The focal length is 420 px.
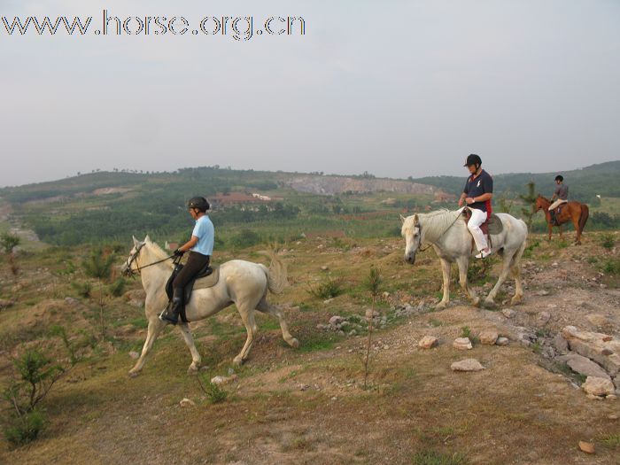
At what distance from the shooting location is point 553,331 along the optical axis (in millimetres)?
6395

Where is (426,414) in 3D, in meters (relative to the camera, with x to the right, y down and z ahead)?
(1.15, 1.81, 4.15)

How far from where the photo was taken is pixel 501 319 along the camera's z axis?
6.73 meters

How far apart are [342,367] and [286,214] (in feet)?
212

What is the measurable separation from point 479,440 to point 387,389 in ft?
4.27

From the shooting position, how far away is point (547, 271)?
34.3 feet

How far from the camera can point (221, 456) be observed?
3803 millimetres

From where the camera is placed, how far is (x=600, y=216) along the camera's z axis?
110ft

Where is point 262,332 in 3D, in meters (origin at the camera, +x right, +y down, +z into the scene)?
(-0.84, 1.78, 7.46)

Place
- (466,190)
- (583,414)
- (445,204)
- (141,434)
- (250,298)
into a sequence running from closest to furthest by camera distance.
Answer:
(583,414), (141,434), (250,298), (466,190), (445,204)

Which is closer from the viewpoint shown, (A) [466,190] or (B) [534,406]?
(B) [534,406]

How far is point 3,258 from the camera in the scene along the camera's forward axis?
75.9 ft

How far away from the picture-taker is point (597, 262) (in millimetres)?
10867

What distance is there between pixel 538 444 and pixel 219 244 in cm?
2743

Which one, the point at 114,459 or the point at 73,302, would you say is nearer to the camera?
the point at 114,459

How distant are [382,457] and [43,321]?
9542mm

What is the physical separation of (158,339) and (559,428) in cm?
711

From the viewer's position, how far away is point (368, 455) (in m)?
3.58

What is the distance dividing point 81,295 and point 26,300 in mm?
1838

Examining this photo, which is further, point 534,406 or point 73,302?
point 73,302

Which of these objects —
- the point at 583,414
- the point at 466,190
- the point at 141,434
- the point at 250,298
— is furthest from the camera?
the point at 466,190

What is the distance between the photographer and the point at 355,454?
3617mm

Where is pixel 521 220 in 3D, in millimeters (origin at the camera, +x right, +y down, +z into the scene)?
(4173, -227, 8289)
